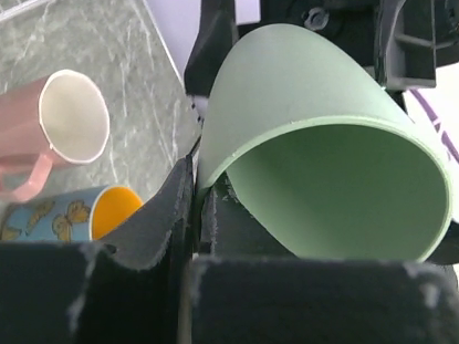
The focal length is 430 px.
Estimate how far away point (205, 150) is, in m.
0.129
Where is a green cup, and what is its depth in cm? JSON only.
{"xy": [320, 154], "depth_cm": 18.6}
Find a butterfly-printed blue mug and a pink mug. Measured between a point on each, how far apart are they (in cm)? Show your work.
Butterfly-printed blue mug: pixel (84, 215), depth ≈ 36.2 cm
Pink mug: pixel (8, 137), depth ≈ 35.3 cm
Offset in the image plane ≈ 8.9 cm
Depth offset = 36.2 - 35.3 = 0.9 cm
Total distance = √(offset in the image plane² + depth offset²) = √(8.9² + 0.9²) = 8.9 cm
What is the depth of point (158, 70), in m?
0.734
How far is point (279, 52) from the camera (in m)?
0.152
